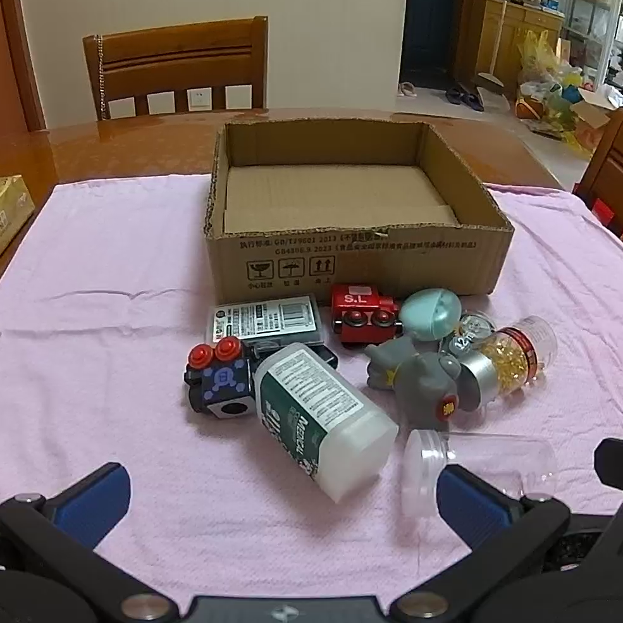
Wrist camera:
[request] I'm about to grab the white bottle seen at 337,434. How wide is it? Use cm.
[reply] 5.4 cm.
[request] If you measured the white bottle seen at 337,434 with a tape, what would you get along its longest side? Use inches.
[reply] 3.7 in.
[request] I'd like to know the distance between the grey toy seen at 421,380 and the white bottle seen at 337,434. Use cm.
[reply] 7.2 cm.
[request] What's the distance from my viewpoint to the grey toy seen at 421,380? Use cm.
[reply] 27.9 cm.
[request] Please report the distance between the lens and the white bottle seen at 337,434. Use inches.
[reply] 9.5 in.
